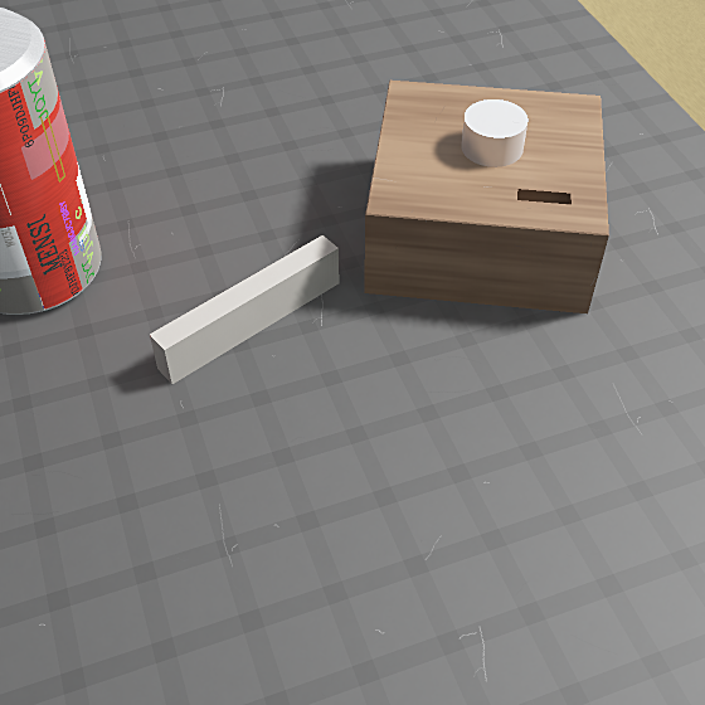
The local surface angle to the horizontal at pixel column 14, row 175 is 90 deg.
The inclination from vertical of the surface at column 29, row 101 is 0 deg.
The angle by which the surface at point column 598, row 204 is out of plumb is 90 deg.
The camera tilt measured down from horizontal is 50 deg.
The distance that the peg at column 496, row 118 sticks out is 1.6 cm.
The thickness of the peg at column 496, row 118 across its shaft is 2.8 cm.
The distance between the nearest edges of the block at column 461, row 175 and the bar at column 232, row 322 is 1.3 cm.
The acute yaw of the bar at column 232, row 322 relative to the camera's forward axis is 50 deg.
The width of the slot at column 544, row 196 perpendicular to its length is 0.8 cm.
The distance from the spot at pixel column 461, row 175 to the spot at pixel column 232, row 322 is 12.2 cm.
